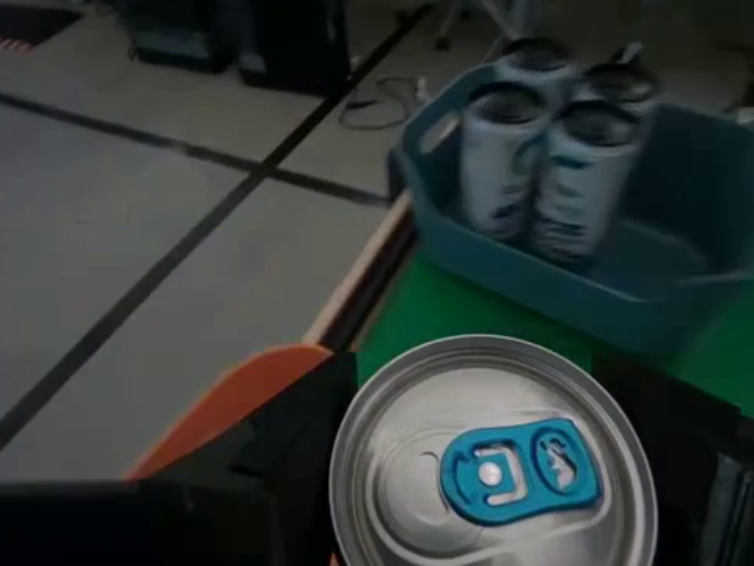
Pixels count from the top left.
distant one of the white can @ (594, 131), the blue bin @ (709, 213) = the blue bin
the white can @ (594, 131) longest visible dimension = 5 inches
